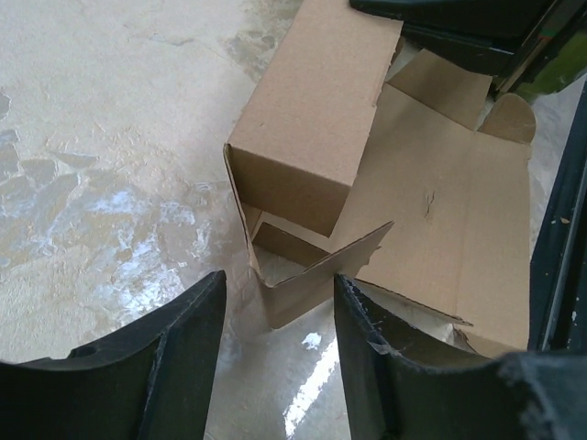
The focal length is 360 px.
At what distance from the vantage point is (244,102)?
25.9 centimetres

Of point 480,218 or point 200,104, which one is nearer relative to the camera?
point 200,104

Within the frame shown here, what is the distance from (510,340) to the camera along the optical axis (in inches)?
9.08

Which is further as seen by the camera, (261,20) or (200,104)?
(261,20)

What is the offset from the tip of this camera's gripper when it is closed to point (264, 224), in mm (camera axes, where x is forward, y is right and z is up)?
(35, -10, 24)

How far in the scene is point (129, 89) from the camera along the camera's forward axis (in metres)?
0.234

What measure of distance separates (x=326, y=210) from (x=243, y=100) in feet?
0.494

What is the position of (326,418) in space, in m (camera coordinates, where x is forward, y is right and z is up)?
(0.180, 0.014, -0.099)

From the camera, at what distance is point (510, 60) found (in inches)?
6.66

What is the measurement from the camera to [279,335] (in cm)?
19.2

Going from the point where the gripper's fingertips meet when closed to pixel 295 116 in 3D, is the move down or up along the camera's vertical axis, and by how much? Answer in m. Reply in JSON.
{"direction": "up", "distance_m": 0.066}

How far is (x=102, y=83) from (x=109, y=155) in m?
0.057

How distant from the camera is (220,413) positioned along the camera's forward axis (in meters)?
0.167

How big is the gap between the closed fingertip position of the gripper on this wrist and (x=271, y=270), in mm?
59

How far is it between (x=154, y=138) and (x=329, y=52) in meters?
0.126

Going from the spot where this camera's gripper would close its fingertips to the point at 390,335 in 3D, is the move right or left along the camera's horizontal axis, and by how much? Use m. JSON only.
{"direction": "right", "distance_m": 0.030}

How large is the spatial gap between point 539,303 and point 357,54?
226 millimetres

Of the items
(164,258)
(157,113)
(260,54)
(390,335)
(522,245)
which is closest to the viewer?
(390,335)

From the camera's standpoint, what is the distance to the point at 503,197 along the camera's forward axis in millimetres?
284

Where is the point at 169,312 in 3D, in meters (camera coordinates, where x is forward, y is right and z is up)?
(0.101, -0.037, -0.025)

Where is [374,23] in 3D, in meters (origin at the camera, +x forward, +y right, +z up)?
(0.165, 0.035, 0.093)

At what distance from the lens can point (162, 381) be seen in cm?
7.6

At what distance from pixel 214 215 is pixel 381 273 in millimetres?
109

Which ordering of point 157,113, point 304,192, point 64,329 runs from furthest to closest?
point 157,113 → point 64,329 → point 304,192

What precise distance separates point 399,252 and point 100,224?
7.11 inches

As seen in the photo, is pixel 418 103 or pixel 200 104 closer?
pixel 200 104

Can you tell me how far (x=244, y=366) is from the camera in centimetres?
18.0
